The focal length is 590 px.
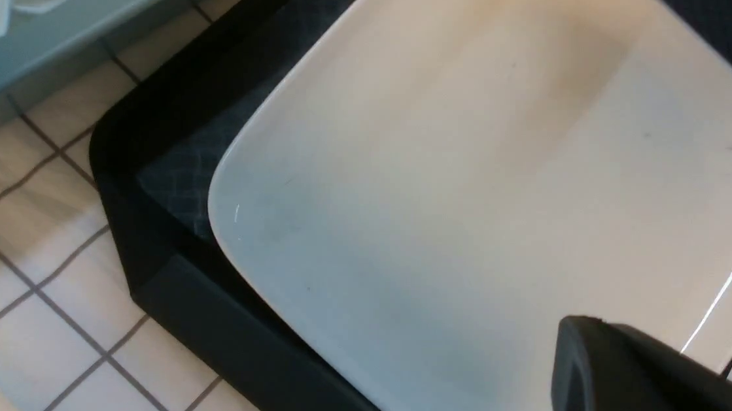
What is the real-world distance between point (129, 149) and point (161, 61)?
0.151ft

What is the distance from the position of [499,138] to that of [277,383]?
16.2 cm

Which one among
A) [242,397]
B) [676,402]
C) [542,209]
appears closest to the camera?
[676,402]

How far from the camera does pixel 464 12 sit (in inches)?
12.33

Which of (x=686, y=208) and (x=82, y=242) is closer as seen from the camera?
(x=82, y=242)

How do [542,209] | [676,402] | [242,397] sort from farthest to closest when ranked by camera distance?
1. [542,209]
2. [242,397]
3. [676,402]

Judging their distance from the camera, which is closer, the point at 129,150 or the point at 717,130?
the point at 129,150

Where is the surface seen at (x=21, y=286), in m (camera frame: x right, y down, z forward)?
(-0.137, 0.032, 0.240)

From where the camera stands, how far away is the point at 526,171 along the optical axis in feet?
0.987

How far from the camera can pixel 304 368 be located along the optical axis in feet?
0.792

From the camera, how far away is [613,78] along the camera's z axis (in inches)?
12.81

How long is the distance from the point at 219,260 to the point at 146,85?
0.087 metres

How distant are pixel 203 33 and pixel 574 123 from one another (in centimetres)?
19.4

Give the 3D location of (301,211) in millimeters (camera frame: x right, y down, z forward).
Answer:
(-29, 3, 268)

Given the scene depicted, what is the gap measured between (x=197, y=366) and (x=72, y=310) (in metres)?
0.054

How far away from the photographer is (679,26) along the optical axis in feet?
1.120

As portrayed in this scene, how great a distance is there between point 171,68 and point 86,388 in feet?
0.463

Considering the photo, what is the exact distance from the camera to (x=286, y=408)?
234mm

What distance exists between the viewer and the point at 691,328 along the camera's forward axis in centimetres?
29.8

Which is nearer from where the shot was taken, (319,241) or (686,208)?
(319,241)

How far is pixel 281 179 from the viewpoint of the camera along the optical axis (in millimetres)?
269

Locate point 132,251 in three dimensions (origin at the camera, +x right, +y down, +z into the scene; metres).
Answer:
(-0.094, 0.018, 0.242)

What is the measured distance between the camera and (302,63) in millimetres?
280
